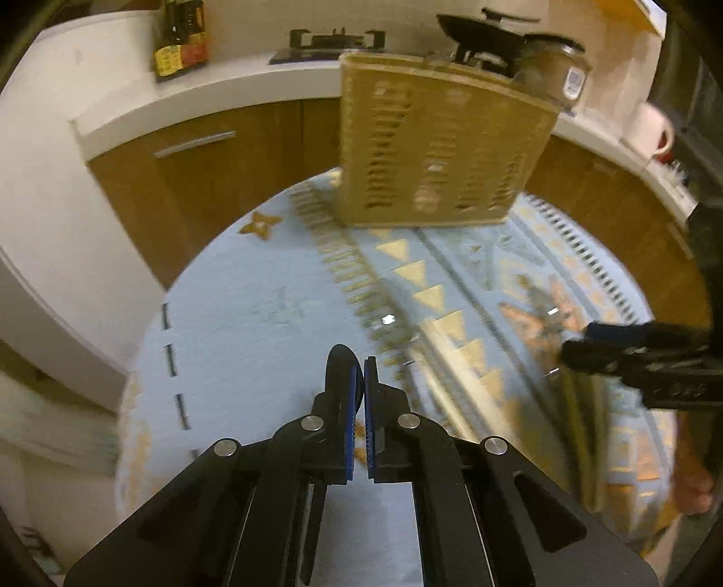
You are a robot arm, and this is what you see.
[INFO] the blue patterned cloth located at column 253, row 325 to pixel column 511, row 105 straight line: 26.0 cm.
[INFO] closer to viewer the blue patterned cloth located at column 253, row 325 vs the dark spoon located at column 341, row 361: The dark spoon.
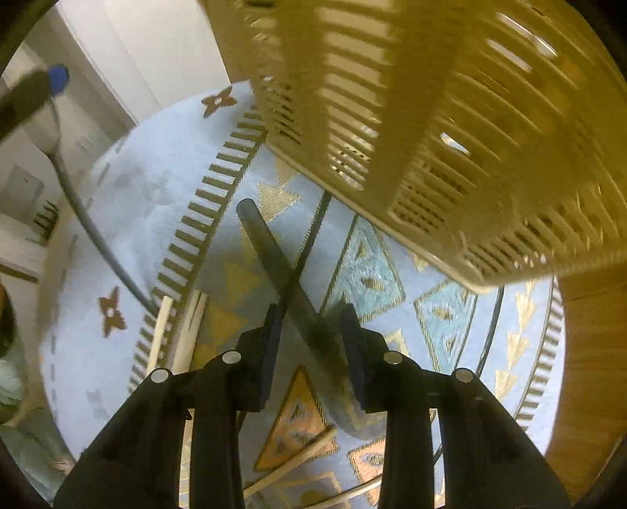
[INFO] the basket located at column 450, row 129 to pixel column 390, row 173 straight line: 4.2 cm.
[INFO] closer to viewer the basket located at column 450, row 129 vs pixel column 339, row 403: The basket located at column 450, row 129.
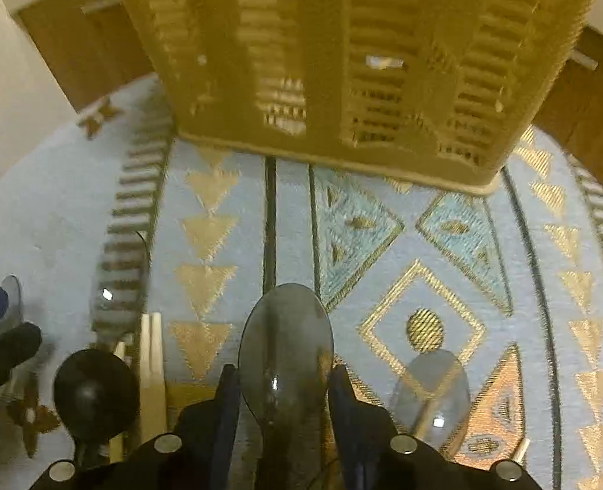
[INFO] the black spoon located at column 94, row 389 to the tan slatted utensil basket located at column 345, row 33 straight line: 17.9 cm.
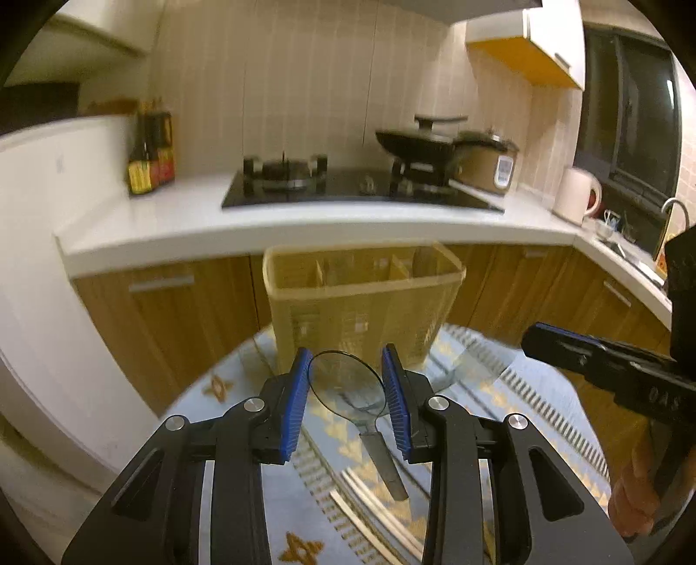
[INFO] the smooth white counter located at column 183, row 226 to the table located at column 544, row 391 straight line: 63.1 cm.
